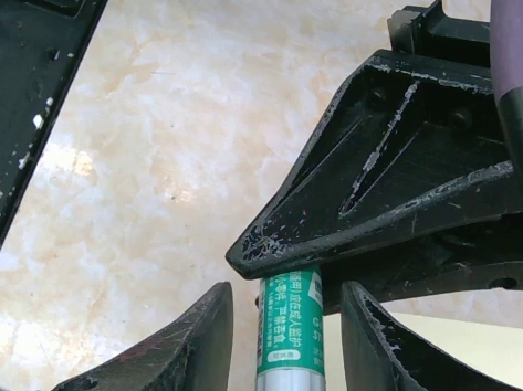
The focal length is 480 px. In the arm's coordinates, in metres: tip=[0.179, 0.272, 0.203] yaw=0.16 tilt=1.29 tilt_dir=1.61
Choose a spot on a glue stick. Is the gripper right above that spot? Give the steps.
Glue stick: at (290, 347)
Going straight down, the gripper lands at: (287, 294)
Gap right in the image ≈ -0.005 m
Gap up in the image ≈ -0.019 m
Image right, in the arm's axes = (cos(yaw), sin(yaw)) = (cos(0.16), sin(0.16)) = (0.987, 0.159)
Image up, in the arm's axes = (-sin(yaw), cos(yaw)) = (-0.159, 0.987)
Move = gap right * image right + gap up * image up = -0.005 * (0.987, 0.159) + (-0.019) * (-0.159, 0.987) = (-0.002, -0.020) m
New position = tip + move = (0.179, 0.272) + (-0.002, -0.020) = (0.177, 0.252) m
Distance to move = sqrt((-0.002)^2 + (-0.020)^2) = 0.02010 m
Lined up (within 0.02 m)? 0.02010 >= 0.02, so no
